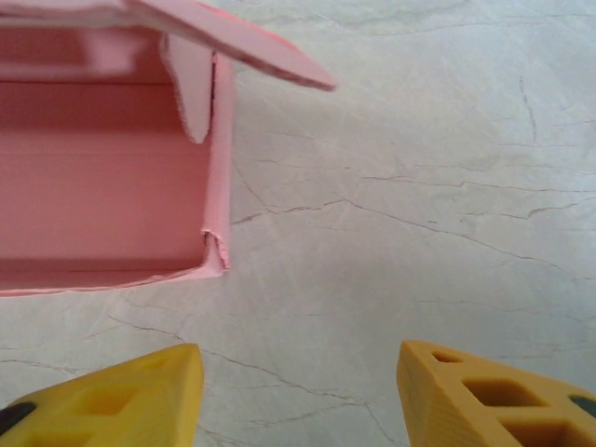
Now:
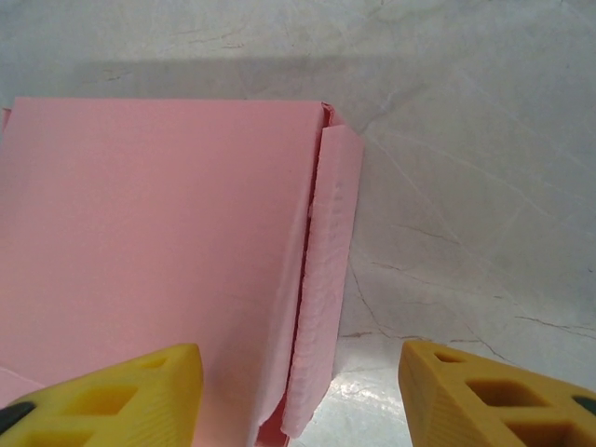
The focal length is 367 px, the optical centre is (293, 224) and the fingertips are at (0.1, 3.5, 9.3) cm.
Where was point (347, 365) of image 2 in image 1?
[243, 248]
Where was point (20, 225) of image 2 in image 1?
out of view
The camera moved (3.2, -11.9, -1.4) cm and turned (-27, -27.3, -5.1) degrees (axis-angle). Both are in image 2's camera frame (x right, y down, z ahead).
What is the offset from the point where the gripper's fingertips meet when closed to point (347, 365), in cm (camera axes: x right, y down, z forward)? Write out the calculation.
Match in image 1: (243, 248)
Lens distortion: small
Without the rotation = (243, 248) rotated by (27, 27.3, 5.1) degrees = (437, 62)
Parallax in y = 62 - 365 = -303 px
Pixels from centre = 62 - 224 = -162 px
Depth = (focal length * move down - pixels from centre * move ahead) / parallax = (367 * (-11.9) - (-162) * (-1.4)) / (-303) = (-4367.3 - 226.8) / (-303) = -4594.1 / (-303) = 15.2 cm
Right of the camera = (x - centre x) * depth / focal length = (347 - 293) * 15.2 / 367 = 2.2 cm
Down from the camera = (y - centre y) * depth / focal length = (365 - 224) * 15.2 / 367 = 5.8 cm
From the fingertips = (right, down, depth) - fingertips = (2.2, 5.8, 15.2) - (0.1, 3.5, 9.3) = (2.1, 2.3, 5.9) cm
Between the fingers? no
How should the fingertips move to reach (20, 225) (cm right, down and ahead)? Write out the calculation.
Match in image 1: out of view, so can't triangulate
Depth by eye: about 14.6 cm
Right of the camera = (x - centre x) * depth / focal length = (20 - 293) * 14.6 / 367 = -10.9 cm
Down from the camera = (y - centre y) * depth / focal length = (225 - 224) * 14.6 / 367 = 0.0 cm
From the fingertips = (right, down, depth) - fingertips = (-10.9, 0.0, 14.6) - (0.1, 3.5, 9.3) = (-11.0, -3.5, 5.3) cm
Between the fingers? no
